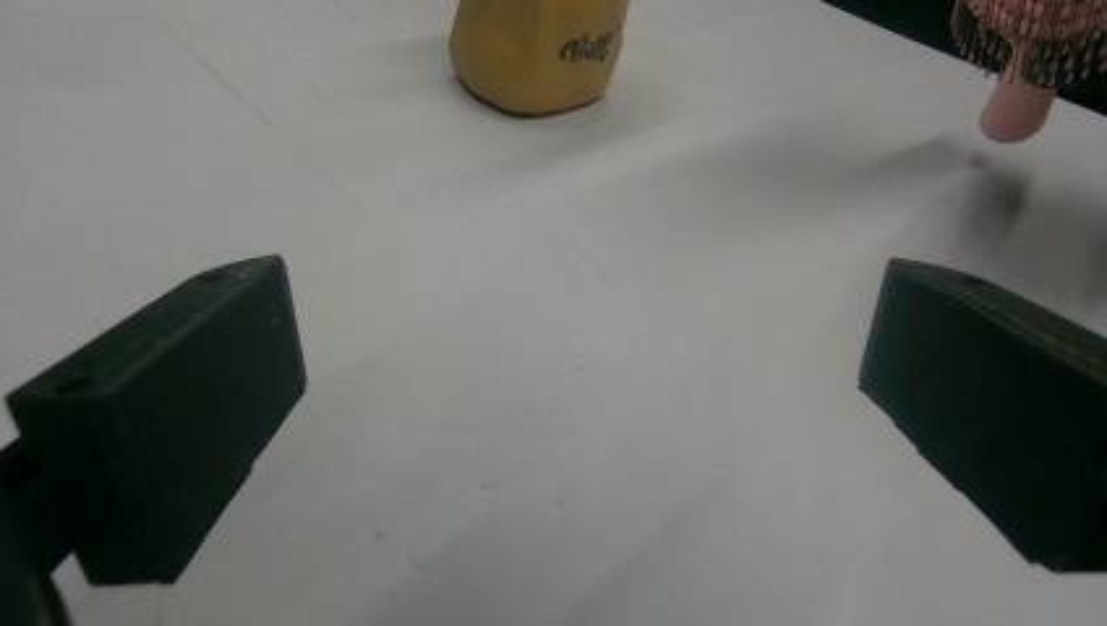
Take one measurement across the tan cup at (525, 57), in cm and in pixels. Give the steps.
True size: about 7.8 cm
Edge pixels: (452, 57), (614, 57)
Apparent size = 614 - 452 = 162 px
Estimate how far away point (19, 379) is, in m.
0.136
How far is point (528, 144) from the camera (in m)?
0.256
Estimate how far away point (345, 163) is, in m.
0.221
